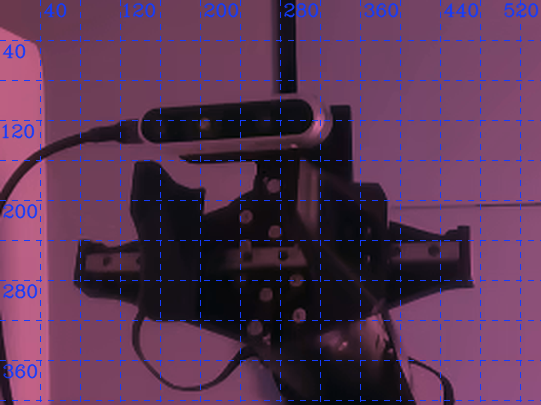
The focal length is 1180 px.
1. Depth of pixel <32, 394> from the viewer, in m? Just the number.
0.90
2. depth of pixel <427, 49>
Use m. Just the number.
1.71
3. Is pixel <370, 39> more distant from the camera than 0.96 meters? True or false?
True.
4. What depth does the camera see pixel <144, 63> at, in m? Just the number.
1.70
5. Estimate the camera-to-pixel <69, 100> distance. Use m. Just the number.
1.69
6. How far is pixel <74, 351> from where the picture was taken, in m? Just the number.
1.60
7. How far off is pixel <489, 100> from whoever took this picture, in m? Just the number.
1.71
